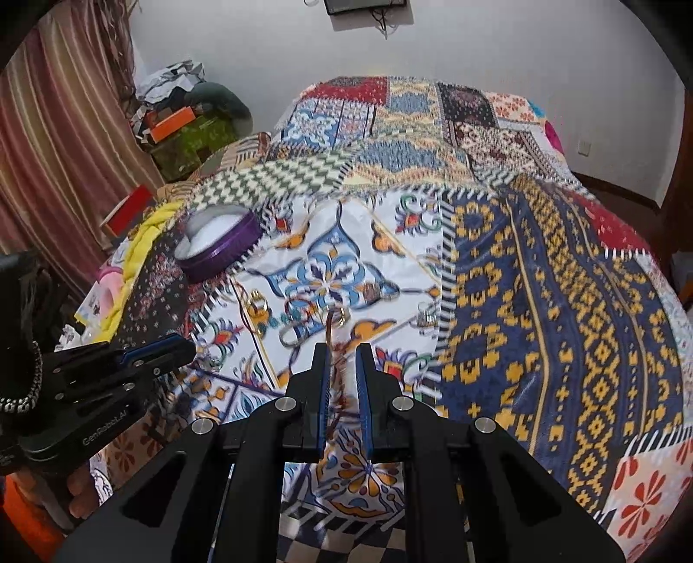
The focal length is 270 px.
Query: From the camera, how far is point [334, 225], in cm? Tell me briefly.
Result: About 24.6cm.
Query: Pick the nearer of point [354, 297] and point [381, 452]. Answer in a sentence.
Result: Point [381, 452] is nearer.
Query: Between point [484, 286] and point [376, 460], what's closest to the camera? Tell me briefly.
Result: Should be point [376, 460].
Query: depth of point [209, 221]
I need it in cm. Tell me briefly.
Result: Somewhere near 30.6cm.
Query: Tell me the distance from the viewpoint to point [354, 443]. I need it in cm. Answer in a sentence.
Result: It's about 13.6cm away.
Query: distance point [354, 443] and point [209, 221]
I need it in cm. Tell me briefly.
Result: Best guess: 29.8cm.
